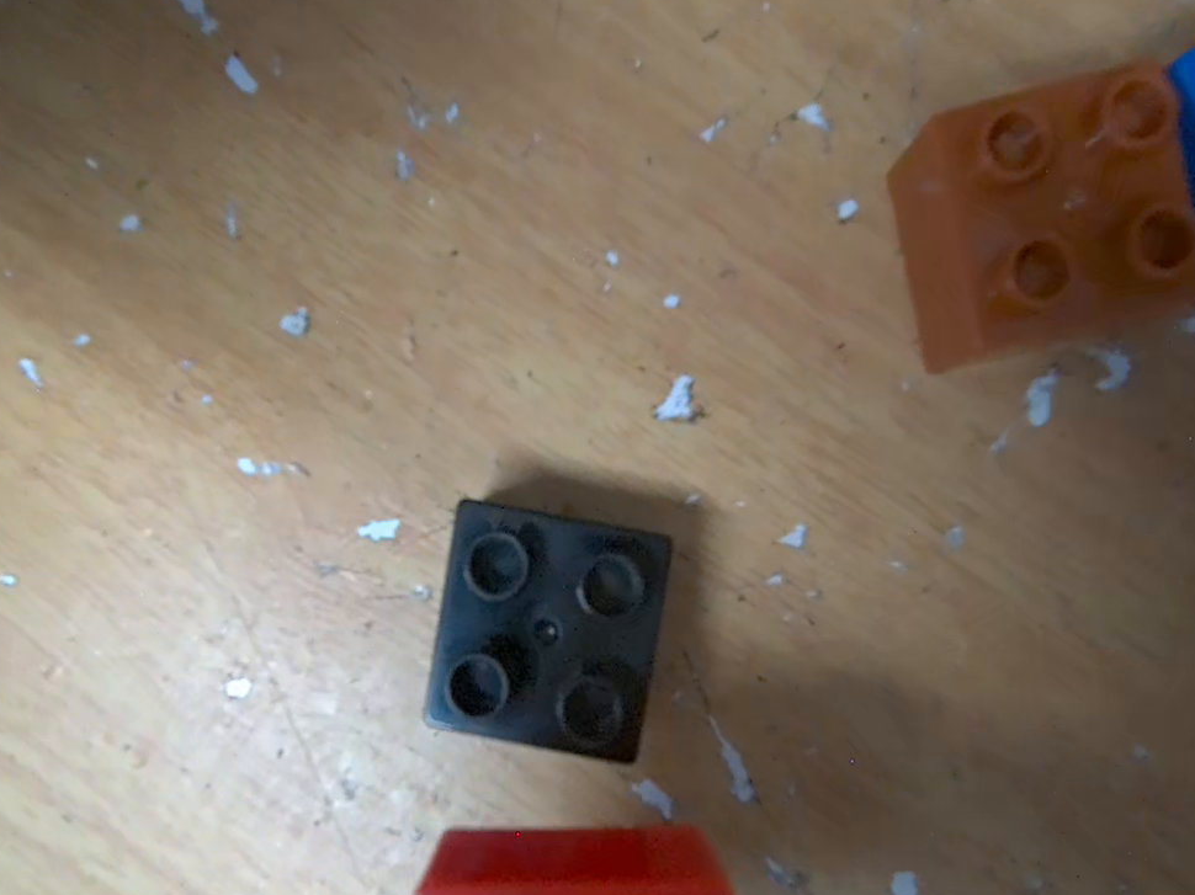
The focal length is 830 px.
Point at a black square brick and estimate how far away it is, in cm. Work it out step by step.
Location: (553, 589)
Edge pixels: (440, 611), (655, 650)
Span in the image = √((655 - 440)² + (650 - 611)²) = 219 px
Actual span ≈ 3.1 cm
Depth = focal length · actual span / span in the image = 830 · 3.1 / 219 = 11.7 cm
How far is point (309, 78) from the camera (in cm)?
13.9
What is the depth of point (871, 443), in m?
0.13
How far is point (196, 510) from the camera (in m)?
0.14
